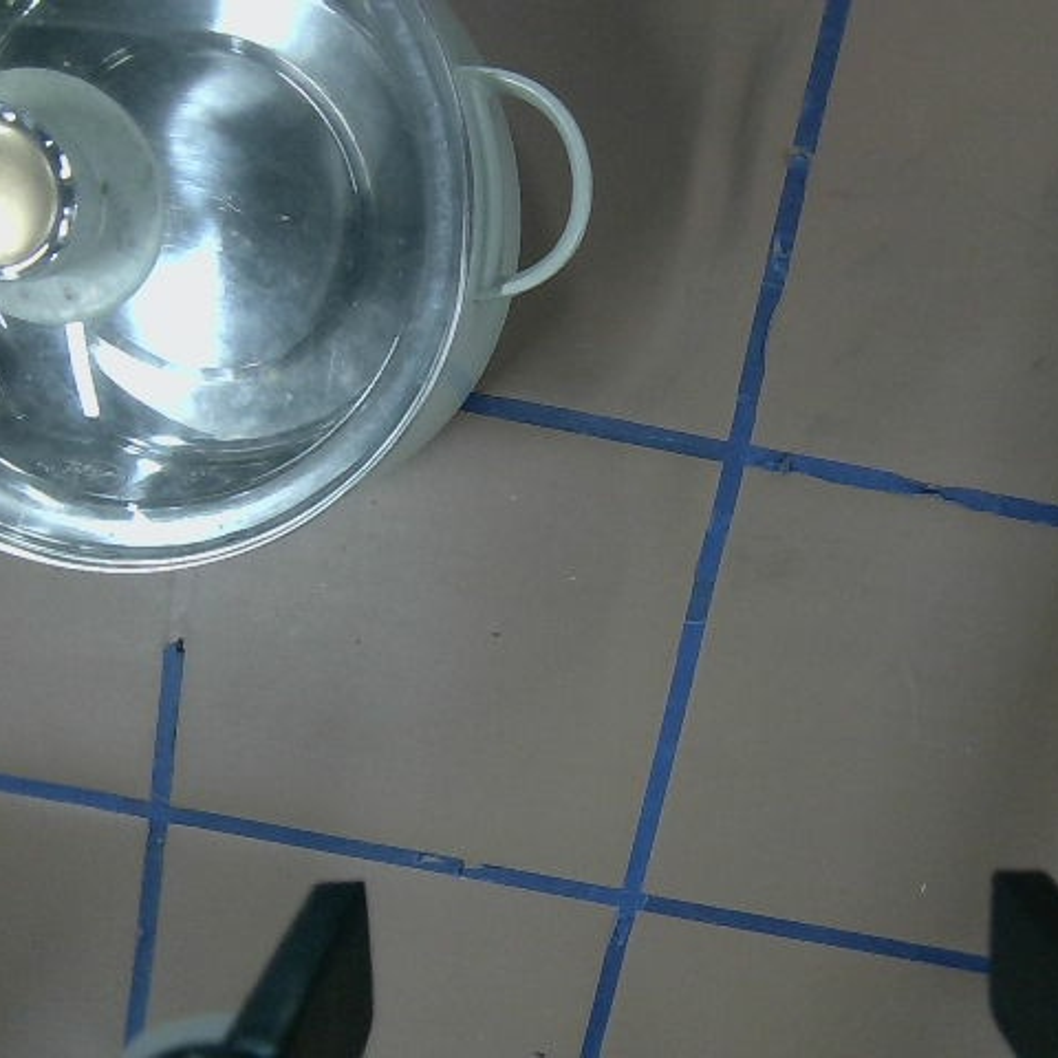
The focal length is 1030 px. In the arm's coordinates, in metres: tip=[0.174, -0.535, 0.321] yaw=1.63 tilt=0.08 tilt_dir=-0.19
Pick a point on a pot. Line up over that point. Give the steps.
Pot: at (203, 236)
Spot straight below the gripper: (637, 520)
Offset right in the image ≈ -0.166 m
Offset up in the image ≈ 0.127 m
Image right, in the arm's axes = (cos(yaw), sin(yaw)) = (cos(1.63), sin(1.63)) = (-0.059, 0.998)
Image up, in the arm's axes = (-sin(yaw), cos(yaw)) = (-0.998, -0.059)
Move = offset right × image right + offset up × image up = -0.166 × (-0.059, 0.998) + 0.127 × (-0.998, -0.059) = (-0.117, -0.173) m
New position = tip + move = (0.174, -0.535) + (-0.117, -0.173) = (0.057, -0.708) m
Distance to move = √((-0.117)² + (-0.173)²) = 0.209 m
Lined up before the move (within 0.02 m)? 0.209 ≥ 0.02, so no
